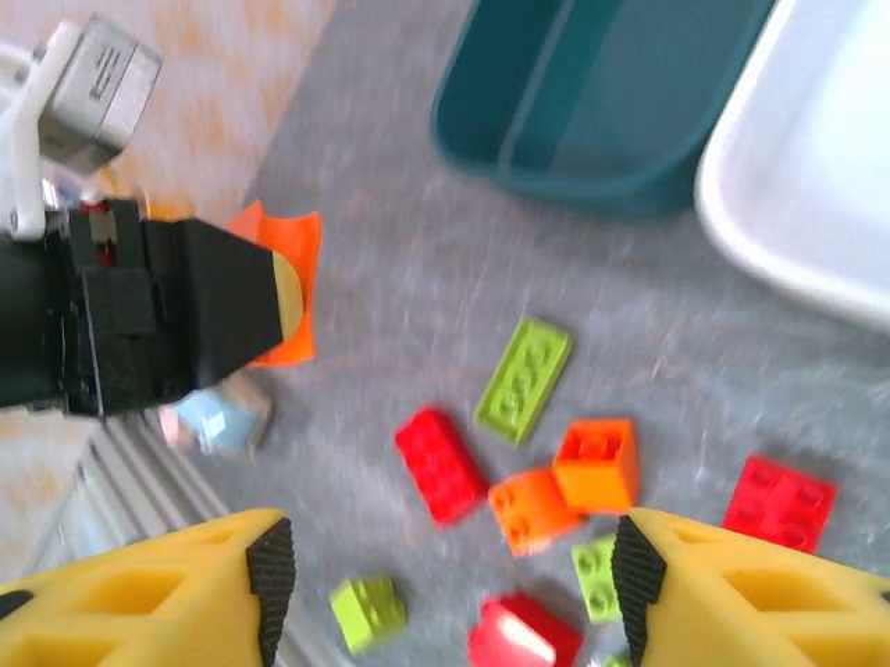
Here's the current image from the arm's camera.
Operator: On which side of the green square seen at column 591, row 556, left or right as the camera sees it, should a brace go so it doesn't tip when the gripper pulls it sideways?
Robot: left
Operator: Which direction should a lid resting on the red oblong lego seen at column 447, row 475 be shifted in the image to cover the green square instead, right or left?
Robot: right
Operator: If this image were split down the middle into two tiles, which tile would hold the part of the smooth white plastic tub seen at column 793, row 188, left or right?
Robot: right
